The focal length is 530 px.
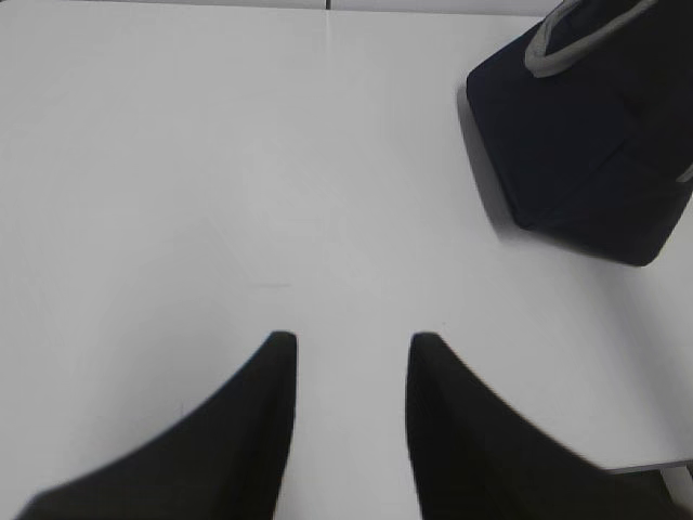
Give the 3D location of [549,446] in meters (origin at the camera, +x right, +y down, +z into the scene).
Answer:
(0.028, 0.028, 0.075)

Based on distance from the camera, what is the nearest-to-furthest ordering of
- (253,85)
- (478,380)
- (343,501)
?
(478,380) < (343,501) < (253,85)

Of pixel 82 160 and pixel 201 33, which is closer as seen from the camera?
pixel 82 160

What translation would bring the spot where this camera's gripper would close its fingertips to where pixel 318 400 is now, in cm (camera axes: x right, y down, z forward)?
(-2.0, 7.3, 23.1)

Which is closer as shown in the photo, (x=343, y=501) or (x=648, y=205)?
(x=343, y=501)

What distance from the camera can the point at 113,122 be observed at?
0.502 meters

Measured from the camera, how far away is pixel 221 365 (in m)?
0.362

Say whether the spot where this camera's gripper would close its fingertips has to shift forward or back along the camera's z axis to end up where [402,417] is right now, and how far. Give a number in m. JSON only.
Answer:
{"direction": "forward", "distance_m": 0.228}

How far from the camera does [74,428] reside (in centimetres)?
32.9

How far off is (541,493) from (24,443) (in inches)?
13.74

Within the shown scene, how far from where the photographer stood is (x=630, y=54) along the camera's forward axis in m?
0.350

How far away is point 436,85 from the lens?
58.4 centimetres

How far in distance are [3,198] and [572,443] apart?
1.517 ft

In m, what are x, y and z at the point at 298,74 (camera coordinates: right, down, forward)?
(-0.052, -0.180, 0.575)

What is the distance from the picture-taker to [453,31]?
2.154 ft

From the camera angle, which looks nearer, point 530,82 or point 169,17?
point 530,82

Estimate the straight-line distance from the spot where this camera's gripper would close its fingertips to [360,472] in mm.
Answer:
232

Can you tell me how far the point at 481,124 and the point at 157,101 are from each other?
318 millimetres

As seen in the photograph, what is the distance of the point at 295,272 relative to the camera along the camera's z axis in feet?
1.359

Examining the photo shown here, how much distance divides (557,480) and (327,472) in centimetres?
28.5

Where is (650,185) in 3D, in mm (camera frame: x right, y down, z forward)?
(221, -41, 392)

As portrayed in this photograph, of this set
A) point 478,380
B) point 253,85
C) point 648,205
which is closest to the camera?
point 478,380

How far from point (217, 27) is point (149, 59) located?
93mm

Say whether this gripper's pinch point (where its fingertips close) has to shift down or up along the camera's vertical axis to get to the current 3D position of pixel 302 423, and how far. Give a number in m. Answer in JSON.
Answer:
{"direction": "down", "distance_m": 0.084}

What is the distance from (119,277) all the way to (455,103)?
1.223 ft

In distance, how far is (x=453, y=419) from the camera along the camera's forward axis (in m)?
0.082

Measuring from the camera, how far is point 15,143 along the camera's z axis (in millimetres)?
474
